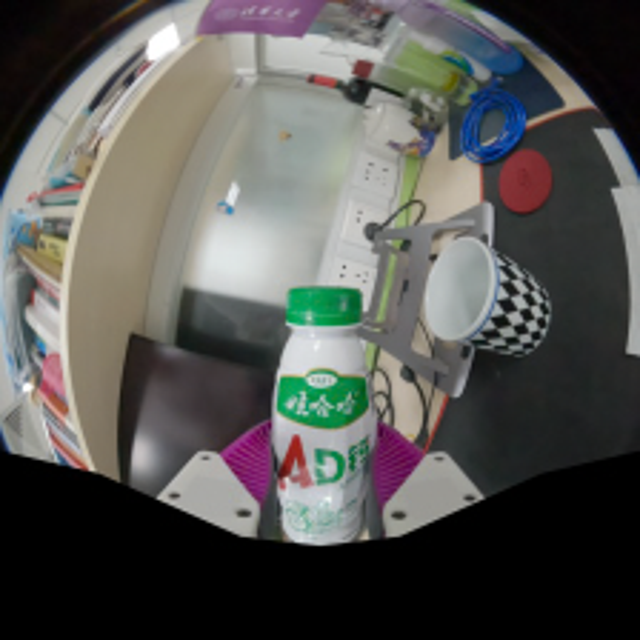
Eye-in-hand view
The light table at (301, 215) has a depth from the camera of 0.454 meters.
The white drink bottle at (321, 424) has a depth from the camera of 0.094 meters.
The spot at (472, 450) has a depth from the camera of 0.196 meters.
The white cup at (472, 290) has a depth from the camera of 0.178 meters.
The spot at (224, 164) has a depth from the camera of 0.407 meters.
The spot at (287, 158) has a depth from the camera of 0.429 meters.
